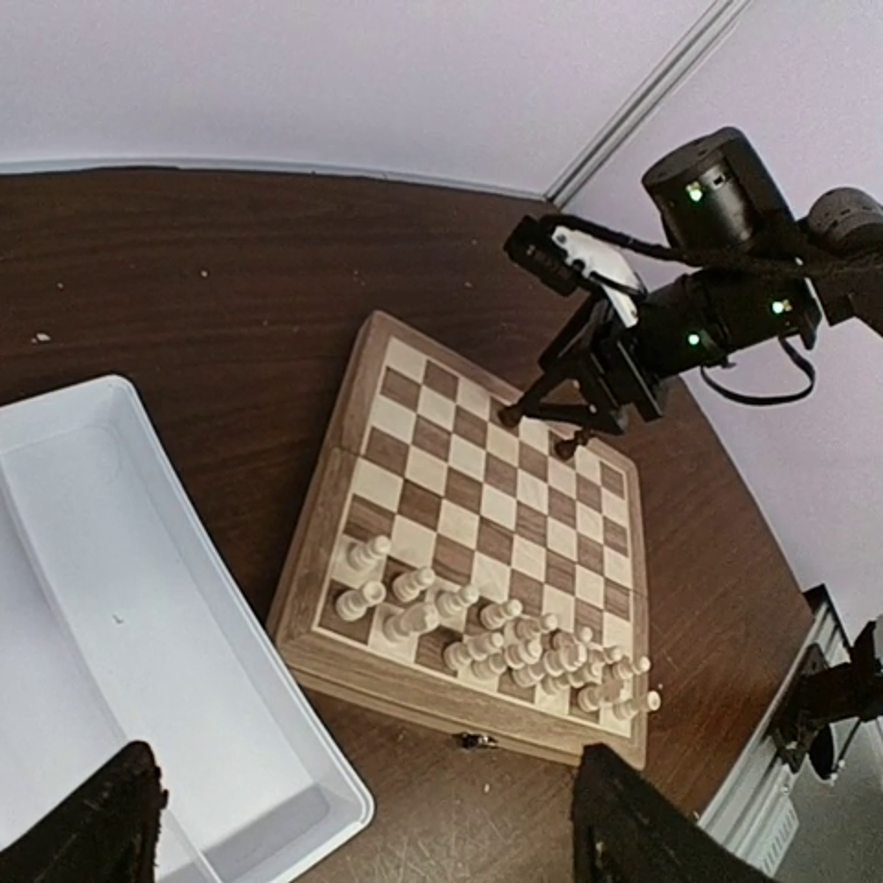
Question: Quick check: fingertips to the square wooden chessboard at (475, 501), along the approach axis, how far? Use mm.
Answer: 312 millimeters

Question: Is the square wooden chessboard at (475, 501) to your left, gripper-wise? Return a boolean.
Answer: false

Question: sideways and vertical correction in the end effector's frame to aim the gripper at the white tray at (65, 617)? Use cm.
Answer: left 14.6 centimeters and down 9.5 centimeters

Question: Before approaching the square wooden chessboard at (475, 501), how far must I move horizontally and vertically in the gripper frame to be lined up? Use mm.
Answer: right 74 millimeters and down 115 millimeters

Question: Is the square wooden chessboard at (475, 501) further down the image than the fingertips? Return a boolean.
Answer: false

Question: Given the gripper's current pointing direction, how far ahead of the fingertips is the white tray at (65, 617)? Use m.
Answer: 0.151 meters

